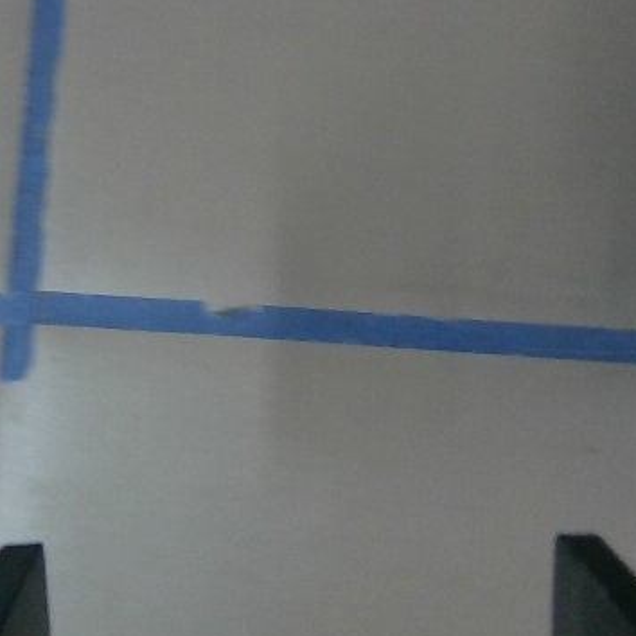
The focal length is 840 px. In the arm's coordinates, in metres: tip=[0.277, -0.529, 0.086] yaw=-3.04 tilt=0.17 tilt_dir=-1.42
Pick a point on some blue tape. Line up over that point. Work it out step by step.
Blue tape: pixel (51, 11)
Going straight down, the gripper lands at: (276, 470)
Offset right in the image ≈ -0.062 m
Offset up in the image ≈ 0.137 m
Image right, in the arm's axes = (cos(yaw), sin(yaw)) = (cos(-3.04), sin(-3.04)) = (-0.995, -0.101)
Image up, in the arm's axes = (-sin(yaw), cos(yaw)) = (0.101, -0.995)
Move = offset right * image right + offset up * image up = -0.062 * (-0.995, -0.101) + 0.137 * (0.101, -0.995) = (0.076, -0.130) m
Target = tip + move = (0.277, -0.529) + (0.076, -0.130) = (0.353, -0.659) m
Length of the move = sqrt(0.076^2 + (-0.130)^2) = 0.151 m
Already lined up (within 0.02 m)? 0.151 >= 0.02, so no
